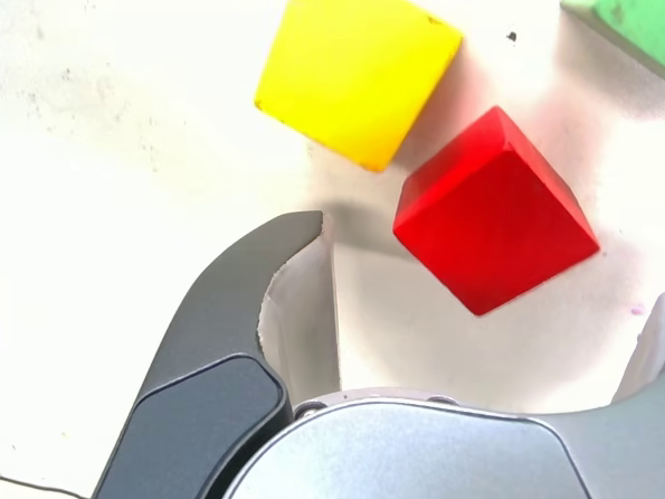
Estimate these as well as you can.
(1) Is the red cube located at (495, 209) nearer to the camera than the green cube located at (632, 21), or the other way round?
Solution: green cube
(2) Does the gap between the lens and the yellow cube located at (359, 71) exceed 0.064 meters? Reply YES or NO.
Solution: YES.
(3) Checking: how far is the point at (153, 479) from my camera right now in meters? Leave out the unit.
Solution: 0.059
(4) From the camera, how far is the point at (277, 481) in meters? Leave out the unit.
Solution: 0.053
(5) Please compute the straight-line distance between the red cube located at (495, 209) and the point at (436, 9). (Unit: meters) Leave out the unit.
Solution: 0.064
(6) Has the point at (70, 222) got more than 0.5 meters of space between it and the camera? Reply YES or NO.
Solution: NO.
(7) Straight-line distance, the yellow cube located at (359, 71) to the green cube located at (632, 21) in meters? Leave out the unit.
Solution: 0.058
